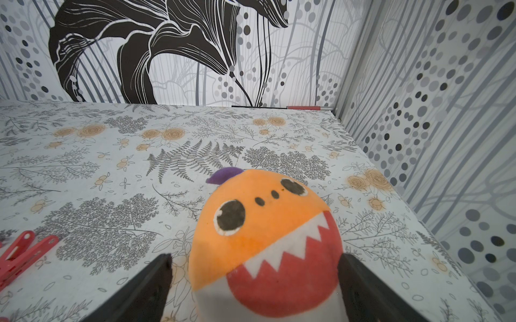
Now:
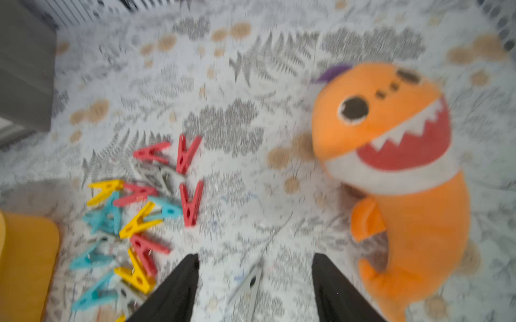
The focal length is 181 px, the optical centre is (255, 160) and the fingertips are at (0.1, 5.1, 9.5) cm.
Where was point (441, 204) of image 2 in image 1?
out of view
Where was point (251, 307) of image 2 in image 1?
out of view
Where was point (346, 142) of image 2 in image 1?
[217, 261]
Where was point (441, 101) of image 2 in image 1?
[326, 216]
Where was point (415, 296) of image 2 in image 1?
out of view
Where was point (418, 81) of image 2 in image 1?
[302, 191]
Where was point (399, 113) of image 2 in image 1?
[277, 226]
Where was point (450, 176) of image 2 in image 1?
out of view
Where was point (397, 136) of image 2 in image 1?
[275, 258]
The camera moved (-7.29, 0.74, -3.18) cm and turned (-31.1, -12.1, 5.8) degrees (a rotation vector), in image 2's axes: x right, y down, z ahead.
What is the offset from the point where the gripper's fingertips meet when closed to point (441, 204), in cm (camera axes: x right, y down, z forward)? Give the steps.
Same point in image 1: out of view, so can't triangulate
Depth ≈ 14.1 cm
Right of the camera ≈ 14.5 cm
Down from the camera ≈ 3.2 cm
Offset = (right, down, depth) − fingertips = (14.5, 3.2, 14.1) − (0.1, 5.1, 9.5) = (14.4, -1.9, 4.6) cm
Between the fingers? no
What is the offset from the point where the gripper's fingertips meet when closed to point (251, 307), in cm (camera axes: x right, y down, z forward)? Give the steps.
Same point in image 1: out of view, so can't triangulate
Depth ≈ 19.7 cm
Right of the camera ≈ -0.4 cm
Down from the camera ≈ 14.9 cm
Offset = (right, down, depth) − fingertips = (-0.4, 14.9, 19.7) − (0.1, 5.1, 9.5) = (-0.5, 9.8, 10.2) cm
Between the fingers? no
